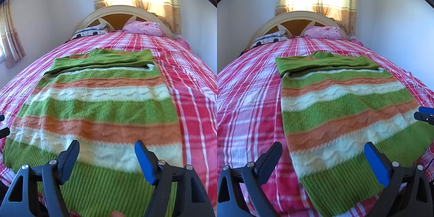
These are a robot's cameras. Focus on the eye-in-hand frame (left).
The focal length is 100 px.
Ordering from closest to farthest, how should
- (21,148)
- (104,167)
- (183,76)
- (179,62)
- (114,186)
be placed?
1. (114,186)
2. (104,167)
3. (21,148)
4. (183,76)
5. (179,62)

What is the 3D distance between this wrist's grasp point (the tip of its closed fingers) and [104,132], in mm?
29

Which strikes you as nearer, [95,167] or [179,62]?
[95,167]

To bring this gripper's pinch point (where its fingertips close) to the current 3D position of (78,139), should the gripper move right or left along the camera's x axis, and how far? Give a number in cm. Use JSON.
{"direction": "left", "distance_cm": 4.3}

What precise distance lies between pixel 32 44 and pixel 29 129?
1939mm

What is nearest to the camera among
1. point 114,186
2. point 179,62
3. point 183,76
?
point 114,186

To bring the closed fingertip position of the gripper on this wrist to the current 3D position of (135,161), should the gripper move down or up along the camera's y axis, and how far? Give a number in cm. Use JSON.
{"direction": "down", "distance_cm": 2.6}

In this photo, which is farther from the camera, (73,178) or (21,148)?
(21,148)

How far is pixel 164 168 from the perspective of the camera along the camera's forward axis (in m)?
0.060

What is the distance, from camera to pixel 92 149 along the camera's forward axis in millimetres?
141

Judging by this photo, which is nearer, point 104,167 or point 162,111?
point 104,167

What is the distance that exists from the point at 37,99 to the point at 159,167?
0.309 metres

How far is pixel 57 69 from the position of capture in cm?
33.1

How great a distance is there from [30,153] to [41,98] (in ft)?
0.502

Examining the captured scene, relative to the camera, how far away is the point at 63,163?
2.67 inches

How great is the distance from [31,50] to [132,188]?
208.8 centimetres

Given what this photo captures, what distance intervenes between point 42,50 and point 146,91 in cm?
211.9

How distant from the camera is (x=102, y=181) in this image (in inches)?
4.29

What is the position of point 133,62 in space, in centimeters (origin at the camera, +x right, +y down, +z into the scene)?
(8.0, -14.9, 30.1)

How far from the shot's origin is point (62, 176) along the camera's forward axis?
0.187 ft

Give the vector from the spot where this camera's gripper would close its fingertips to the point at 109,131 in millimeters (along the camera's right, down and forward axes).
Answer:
(4, -9, 28)

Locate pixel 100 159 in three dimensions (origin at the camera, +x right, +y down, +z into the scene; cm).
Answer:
(-1.1, 7.1, 13.0)

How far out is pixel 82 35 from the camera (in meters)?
1.274

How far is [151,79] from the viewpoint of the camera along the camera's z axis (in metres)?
0.219

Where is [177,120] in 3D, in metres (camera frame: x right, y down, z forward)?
(0.117, 0.018, 0.145)

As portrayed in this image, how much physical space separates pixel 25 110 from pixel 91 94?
0.215 metres

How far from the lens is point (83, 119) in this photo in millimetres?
169
